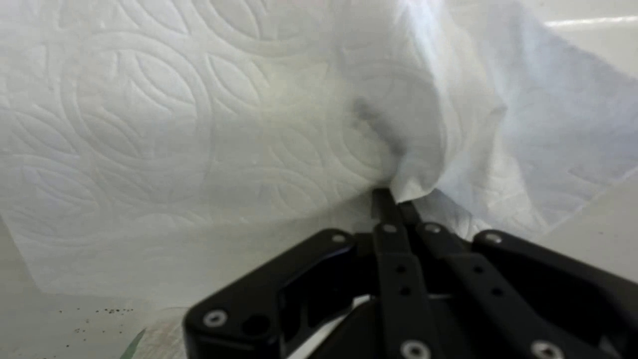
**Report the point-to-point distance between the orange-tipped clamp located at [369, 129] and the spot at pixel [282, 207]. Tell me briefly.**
I don't see any orange-tipped clamp in this image.

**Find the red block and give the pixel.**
I don't see any red block in this image.

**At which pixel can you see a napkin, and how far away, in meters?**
[165, 139], 0.155m

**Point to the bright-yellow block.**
I don't see any bright-yellow block in this image.

